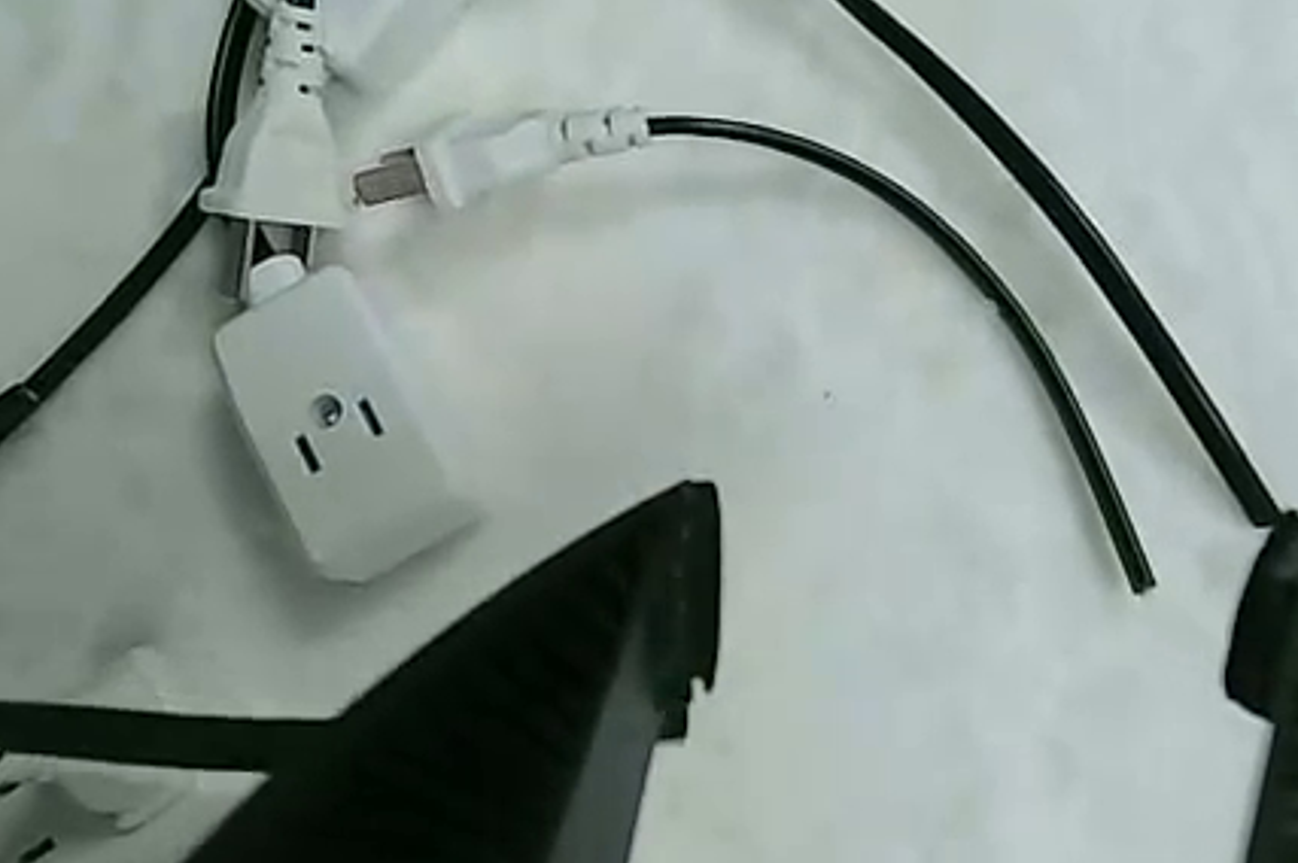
The white adapter at 323,396 width? Report lengths in millimeters. Roughly is fine.
28
The white adapter at 323,396 length? Report lengths in millimeters. Roughly is fine.
57
